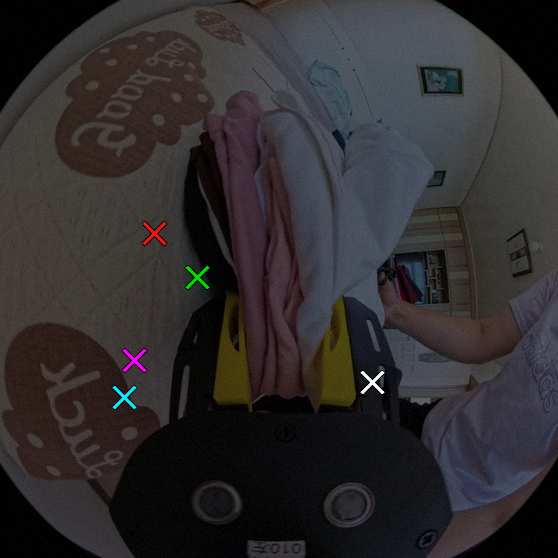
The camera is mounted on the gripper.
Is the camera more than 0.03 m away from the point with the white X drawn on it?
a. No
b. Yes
b. Yes
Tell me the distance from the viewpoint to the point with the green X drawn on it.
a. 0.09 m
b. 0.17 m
b. 0.17 m
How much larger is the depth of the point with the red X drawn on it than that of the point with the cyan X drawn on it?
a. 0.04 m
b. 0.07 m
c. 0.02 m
a. 0.04 m
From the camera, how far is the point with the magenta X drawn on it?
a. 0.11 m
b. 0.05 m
a. 0.11 m
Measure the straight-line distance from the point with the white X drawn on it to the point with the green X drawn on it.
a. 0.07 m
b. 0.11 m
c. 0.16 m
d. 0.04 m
c. 0.16 m
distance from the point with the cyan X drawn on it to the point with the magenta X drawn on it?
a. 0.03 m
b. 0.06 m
a. 0.03 m
